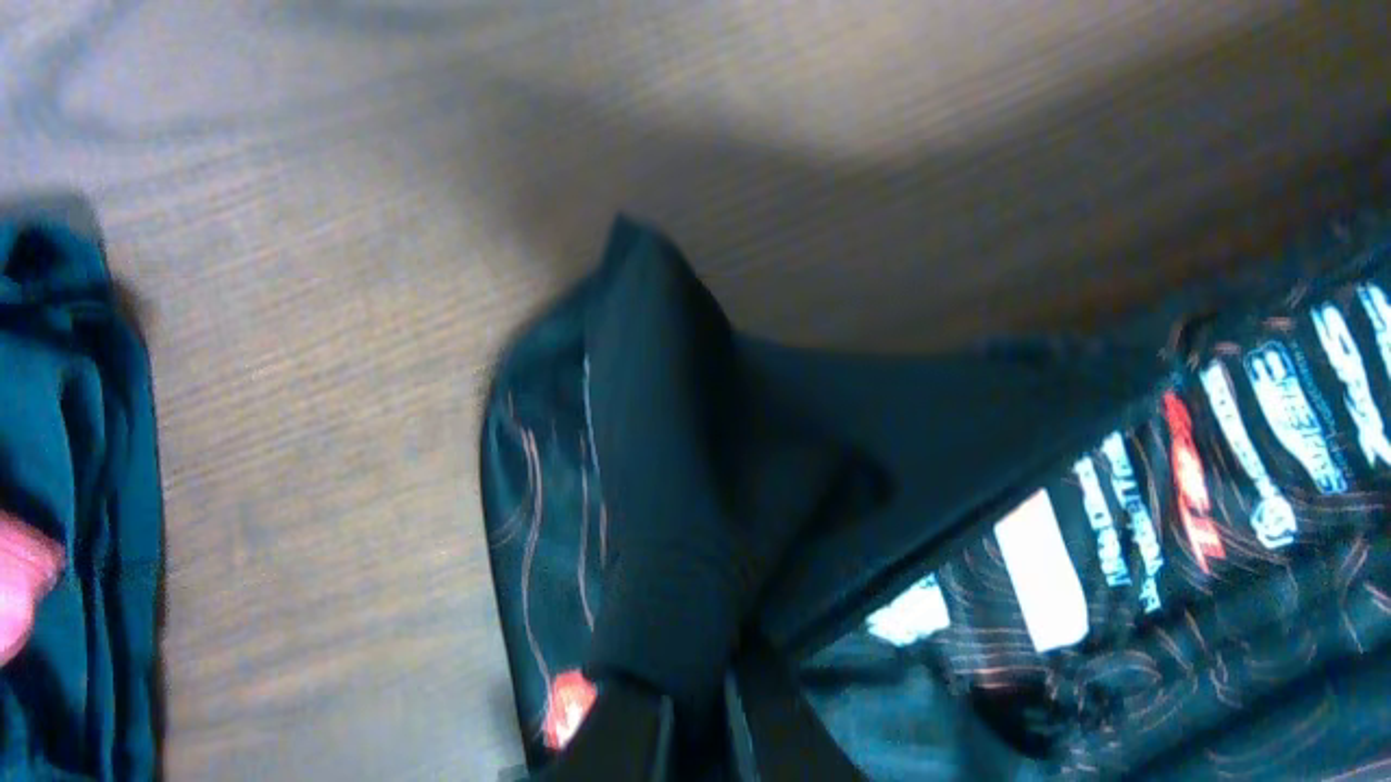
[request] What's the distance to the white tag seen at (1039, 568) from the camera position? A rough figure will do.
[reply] Close to 0.28 m.
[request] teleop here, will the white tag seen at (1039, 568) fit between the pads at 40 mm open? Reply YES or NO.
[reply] YES.
